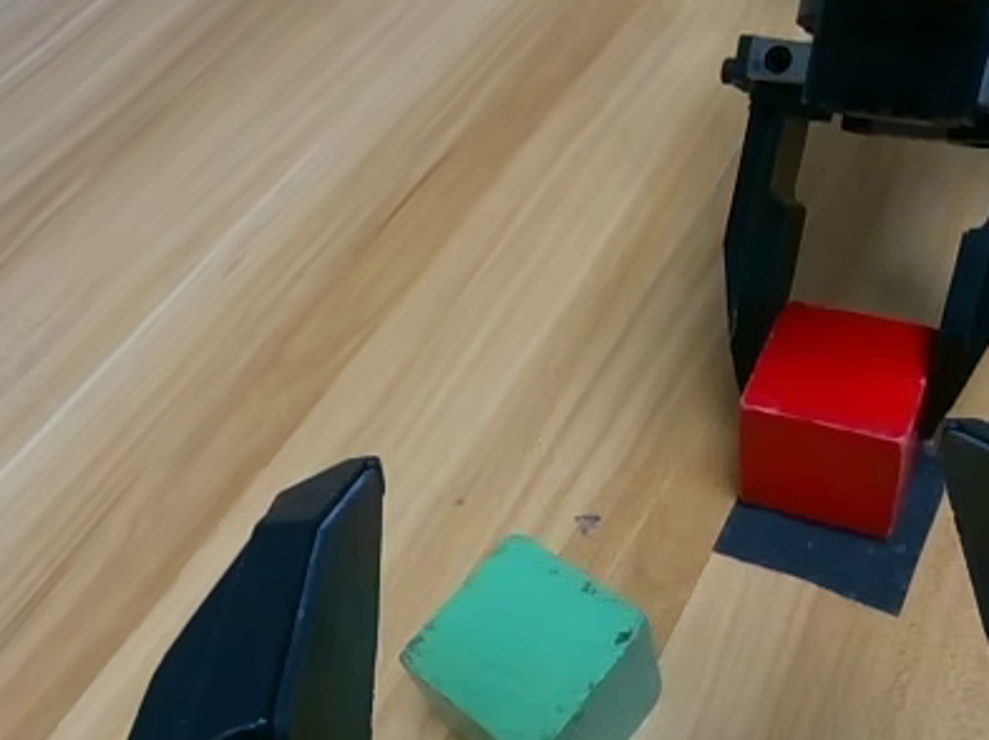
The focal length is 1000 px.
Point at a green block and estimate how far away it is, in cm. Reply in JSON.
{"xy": [537, 665], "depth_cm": 21.4}
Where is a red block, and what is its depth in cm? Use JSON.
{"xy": [834, 391], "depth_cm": 24.3}
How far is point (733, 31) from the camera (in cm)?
41.1
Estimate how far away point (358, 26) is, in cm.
46.1
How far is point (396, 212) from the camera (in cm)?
37.9
